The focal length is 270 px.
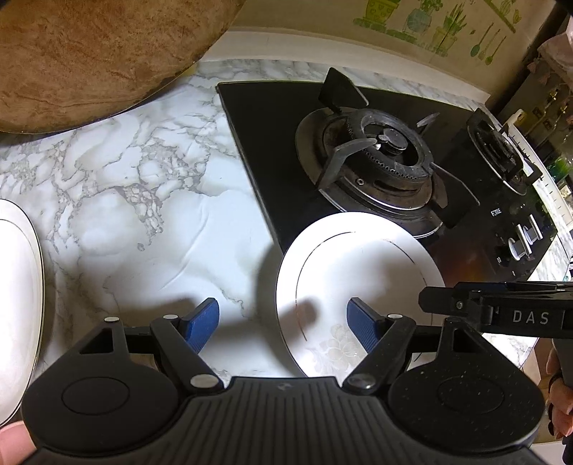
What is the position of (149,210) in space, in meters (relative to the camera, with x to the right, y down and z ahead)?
(-0.114, -0.024, 0.209)

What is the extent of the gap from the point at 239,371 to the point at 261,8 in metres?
0.460

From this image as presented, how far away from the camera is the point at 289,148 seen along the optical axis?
0.273m

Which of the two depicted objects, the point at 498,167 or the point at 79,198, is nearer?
the point at 79,198

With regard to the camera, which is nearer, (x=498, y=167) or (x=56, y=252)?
(x=56, y=252)

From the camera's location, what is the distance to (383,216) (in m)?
0.250

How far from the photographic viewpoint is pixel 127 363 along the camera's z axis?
0.197 feet

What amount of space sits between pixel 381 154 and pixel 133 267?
0.242 metres

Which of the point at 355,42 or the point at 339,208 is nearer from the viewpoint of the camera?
the point at 339,208

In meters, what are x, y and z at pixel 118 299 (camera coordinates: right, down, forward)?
(-0.122, 0.046, 0.168)

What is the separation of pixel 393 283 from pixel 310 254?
0.073 m

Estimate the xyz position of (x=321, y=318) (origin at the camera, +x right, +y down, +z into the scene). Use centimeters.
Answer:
(2.6, 5.5, 17.6)

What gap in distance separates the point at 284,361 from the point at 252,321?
0.121ft

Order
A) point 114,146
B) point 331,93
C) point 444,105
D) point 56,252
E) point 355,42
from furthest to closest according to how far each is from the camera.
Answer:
point 444,105 → point 355,42 → point 331,93 → point 114,146 → point 56,252

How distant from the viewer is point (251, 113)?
0.955 ft

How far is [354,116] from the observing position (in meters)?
0.266

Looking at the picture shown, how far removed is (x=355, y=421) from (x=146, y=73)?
328 mm

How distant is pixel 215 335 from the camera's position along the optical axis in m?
0.175

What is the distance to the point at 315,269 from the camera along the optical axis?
18.8cm

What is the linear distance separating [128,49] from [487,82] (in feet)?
3.220

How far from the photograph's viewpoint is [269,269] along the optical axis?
0.209 m

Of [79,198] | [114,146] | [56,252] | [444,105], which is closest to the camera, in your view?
[56,252]

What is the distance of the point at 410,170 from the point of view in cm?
24.4
